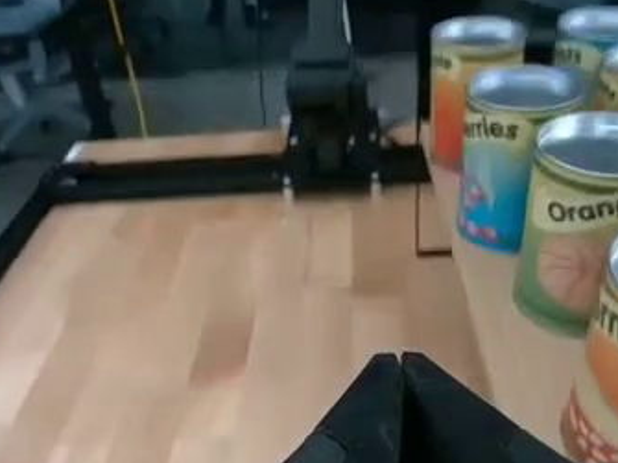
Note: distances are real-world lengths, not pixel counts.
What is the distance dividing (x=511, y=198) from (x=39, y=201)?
61.5cm

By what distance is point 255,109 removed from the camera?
3043 millimetres

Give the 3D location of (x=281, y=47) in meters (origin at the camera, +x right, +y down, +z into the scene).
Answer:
(-0.156, -1.081, 3.603)

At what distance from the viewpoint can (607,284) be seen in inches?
8.25

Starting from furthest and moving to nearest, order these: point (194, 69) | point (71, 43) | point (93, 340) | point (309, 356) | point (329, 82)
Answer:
point (194, 69), point (71, 43), point (329, 82), point (93, 340), point (309, 356)

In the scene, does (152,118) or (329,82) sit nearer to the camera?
(329,82)

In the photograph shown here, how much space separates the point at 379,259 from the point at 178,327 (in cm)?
21.3

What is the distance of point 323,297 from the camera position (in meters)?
0.580

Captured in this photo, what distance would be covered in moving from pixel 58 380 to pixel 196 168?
348mm

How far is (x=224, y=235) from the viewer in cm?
68.5

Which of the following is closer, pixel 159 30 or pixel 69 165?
pixel 69 165

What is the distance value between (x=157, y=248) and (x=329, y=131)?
0.785 feet

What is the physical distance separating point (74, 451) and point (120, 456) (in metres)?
0.039

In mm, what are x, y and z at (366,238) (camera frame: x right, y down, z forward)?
(64, 9, 654)

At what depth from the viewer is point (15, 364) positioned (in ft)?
1.798

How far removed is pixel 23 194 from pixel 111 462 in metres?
2.344

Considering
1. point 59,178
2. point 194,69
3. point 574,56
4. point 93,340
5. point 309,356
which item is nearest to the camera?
point 574,56

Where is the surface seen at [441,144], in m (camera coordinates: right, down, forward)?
(0.103, -0.066, 0.460)

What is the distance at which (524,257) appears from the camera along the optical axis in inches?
12.50

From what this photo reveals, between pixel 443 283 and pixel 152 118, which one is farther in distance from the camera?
pixel 152 118

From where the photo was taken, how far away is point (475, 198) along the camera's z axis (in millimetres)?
369

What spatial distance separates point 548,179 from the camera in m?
0.278

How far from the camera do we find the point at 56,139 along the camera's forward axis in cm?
293.8
